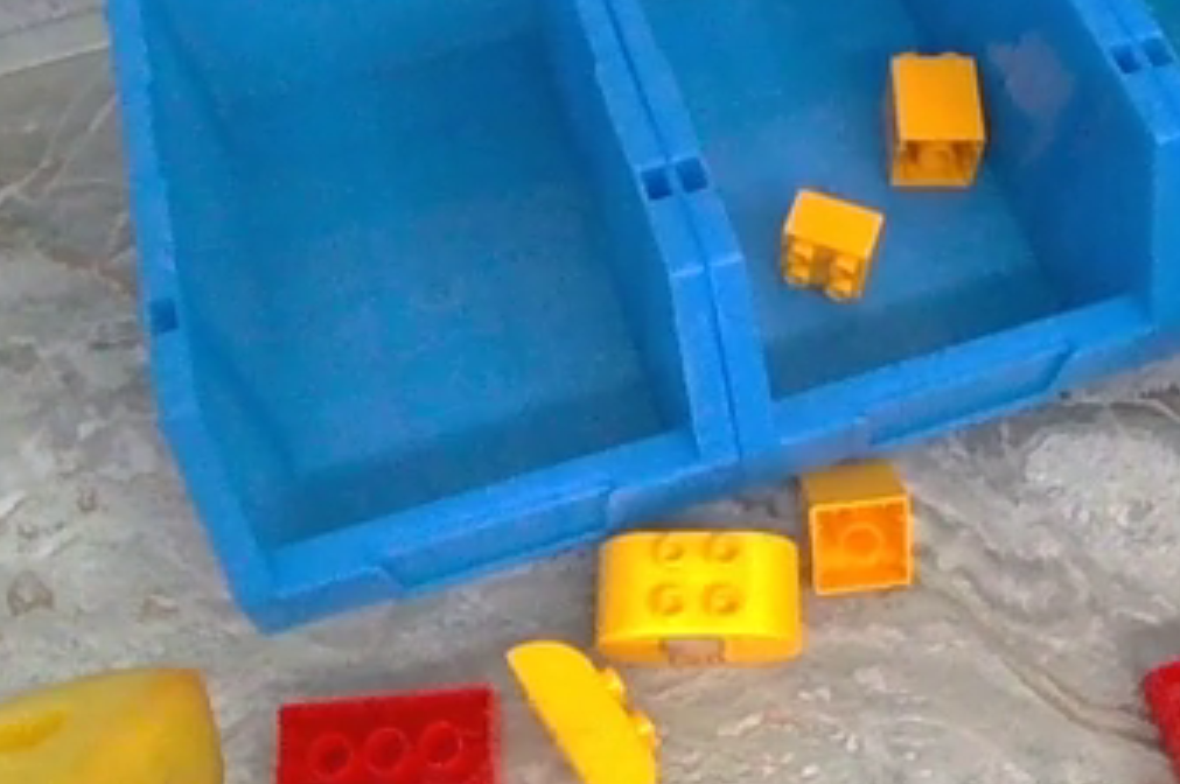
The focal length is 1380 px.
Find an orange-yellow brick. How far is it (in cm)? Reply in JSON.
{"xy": [831, 236], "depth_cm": 48.1}
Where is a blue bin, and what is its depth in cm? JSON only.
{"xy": [491, 82], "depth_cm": 55.4}
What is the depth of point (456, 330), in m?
0.496
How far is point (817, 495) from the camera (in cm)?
44.1
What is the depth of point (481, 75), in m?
0.555
